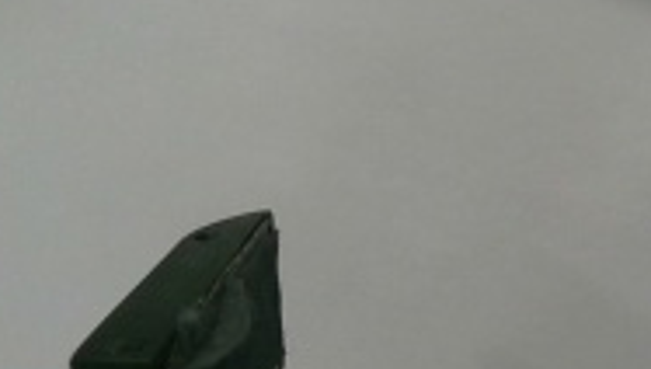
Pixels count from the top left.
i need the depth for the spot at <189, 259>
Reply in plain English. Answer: It's roughly 3.6 inches from the lens.
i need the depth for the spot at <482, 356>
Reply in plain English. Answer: It's roughly 6.0 inches from the lens.
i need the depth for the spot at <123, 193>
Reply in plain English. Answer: It's roughly 7.3 inches from the lens.
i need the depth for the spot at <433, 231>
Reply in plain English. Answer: It's roughly 6.5 inches from the lens.
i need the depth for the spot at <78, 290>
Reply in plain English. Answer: It's roughly 6.9 inches from the lens.
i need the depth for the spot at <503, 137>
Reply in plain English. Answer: It's roughly 6.8 inches from the lens.
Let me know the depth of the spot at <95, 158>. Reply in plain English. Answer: Close to 7.5 inches.
